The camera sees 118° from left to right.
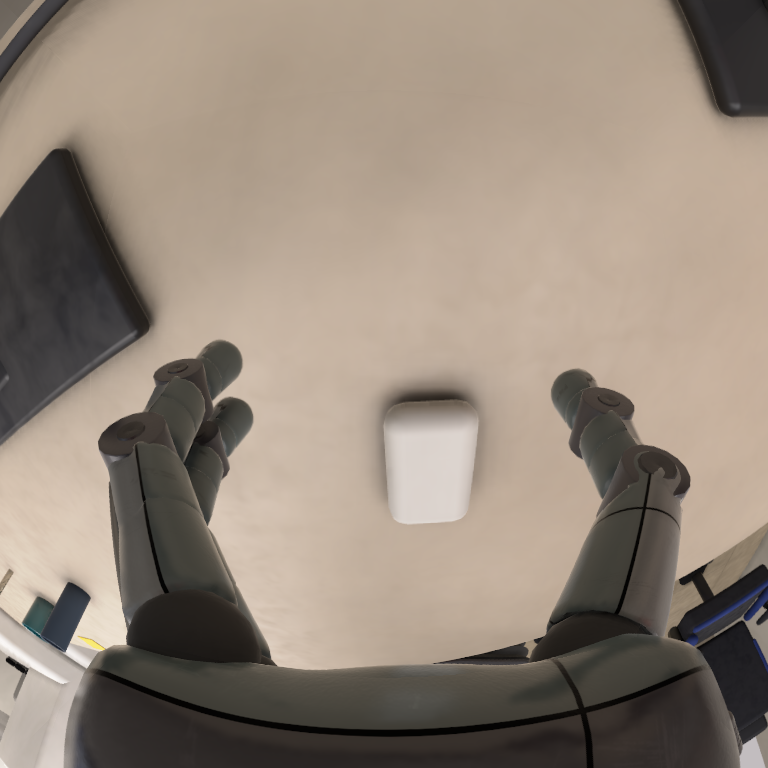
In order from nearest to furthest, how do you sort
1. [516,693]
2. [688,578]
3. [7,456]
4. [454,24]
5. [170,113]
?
[516,693] < [454,24] < [170,113] < [7,456] < [688,578]

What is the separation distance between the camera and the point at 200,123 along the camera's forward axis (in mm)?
167

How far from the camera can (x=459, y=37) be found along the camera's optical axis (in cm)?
14.5

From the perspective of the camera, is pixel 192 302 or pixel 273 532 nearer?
pixel 192 302

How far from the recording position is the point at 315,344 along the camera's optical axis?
0.782 ft

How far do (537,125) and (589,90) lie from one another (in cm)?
4.8

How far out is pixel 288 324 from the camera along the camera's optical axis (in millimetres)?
232

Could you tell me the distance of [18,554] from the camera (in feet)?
1.449

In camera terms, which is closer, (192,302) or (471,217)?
(471,217)

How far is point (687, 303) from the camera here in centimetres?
21.8

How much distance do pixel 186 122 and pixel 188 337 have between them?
0.145m

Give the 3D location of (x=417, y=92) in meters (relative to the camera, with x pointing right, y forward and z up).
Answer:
(0.019, 0.164, 0.163)

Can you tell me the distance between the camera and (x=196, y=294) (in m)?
0.220

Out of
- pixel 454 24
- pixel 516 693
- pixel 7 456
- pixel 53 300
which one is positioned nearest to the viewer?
pixel 516 693

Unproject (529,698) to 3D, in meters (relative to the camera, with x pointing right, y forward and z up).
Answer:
(0.014, 0.024, -0.030)

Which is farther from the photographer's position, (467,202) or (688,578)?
(688,578)

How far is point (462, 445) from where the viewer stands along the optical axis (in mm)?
241

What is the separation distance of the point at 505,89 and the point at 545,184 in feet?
0.206

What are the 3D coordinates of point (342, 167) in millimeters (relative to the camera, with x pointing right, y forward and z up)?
(-23, 186, 122)

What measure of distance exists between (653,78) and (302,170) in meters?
0.244

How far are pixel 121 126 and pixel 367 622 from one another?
569 mm

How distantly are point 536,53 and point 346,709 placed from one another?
0.892 feet

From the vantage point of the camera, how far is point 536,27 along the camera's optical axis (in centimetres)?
13.7
